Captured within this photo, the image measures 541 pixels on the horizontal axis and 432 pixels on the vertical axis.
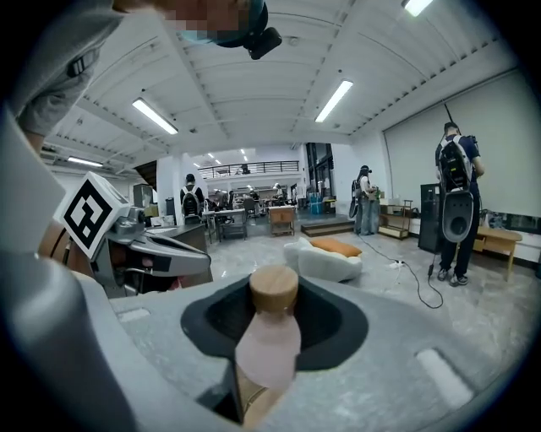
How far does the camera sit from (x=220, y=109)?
205.0 centimetres

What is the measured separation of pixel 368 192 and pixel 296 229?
2.125m

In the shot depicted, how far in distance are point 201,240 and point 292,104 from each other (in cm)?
292.0

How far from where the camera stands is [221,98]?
1.762 metres

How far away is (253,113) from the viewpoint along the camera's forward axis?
7.749ft

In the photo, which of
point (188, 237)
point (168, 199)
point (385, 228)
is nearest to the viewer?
point (188, 237)

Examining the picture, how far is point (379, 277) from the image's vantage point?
1125 millimetres

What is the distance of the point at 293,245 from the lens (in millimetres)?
1384

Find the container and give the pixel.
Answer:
[268,344]

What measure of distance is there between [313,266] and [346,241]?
1685 mm

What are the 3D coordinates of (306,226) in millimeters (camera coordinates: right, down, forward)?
(859, 377, 3339)

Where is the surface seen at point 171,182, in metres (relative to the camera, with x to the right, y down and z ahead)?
(-3.204, -0.929, 3.280)

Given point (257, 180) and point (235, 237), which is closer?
point (235, 237)

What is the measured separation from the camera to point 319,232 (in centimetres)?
306.3

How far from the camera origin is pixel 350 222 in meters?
3.312

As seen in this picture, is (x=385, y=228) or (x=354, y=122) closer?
(x=385, y=228)

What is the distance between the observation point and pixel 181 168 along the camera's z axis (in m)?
3.175

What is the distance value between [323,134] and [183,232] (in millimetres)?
4123
